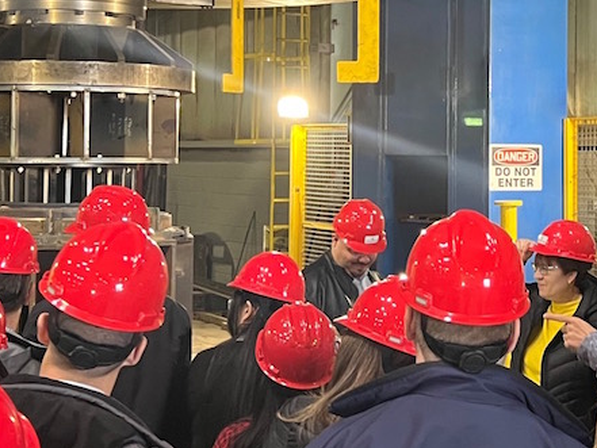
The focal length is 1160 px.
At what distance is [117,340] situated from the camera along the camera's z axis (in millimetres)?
2567

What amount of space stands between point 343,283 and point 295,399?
263 cm

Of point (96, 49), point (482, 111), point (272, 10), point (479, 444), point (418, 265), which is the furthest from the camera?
point (272, 10)

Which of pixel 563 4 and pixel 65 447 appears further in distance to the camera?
pixel 563 4

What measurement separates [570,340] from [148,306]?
1.79 meters

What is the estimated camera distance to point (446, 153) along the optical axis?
7471 millimetres

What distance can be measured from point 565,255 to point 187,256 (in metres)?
2.15

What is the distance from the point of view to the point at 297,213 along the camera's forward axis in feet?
40.0

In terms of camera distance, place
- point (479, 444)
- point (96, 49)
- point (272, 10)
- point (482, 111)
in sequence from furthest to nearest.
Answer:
1. point (272, 10)
2. point (482, 111)
3. point (96, 49)
4. point (479, 444)

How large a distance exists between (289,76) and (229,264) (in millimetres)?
2636

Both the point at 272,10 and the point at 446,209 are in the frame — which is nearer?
the point at 446,209

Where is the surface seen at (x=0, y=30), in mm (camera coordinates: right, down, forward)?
(-1461, -956, 5842)

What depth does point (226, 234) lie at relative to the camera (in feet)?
53.0

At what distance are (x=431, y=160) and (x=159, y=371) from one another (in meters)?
3.81

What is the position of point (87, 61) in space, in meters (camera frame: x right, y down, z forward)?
(-1.00, -0.78, 5.63)

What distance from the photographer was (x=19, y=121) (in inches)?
225

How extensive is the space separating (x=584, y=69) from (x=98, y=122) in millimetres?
9004

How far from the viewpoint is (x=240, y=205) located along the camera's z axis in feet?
52.5

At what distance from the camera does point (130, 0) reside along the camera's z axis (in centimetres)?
603

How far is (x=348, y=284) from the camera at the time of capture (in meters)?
5.61

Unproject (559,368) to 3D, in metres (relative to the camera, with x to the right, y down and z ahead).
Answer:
(0.95, 0.53, 4.14)

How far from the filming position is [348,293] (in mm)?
5587
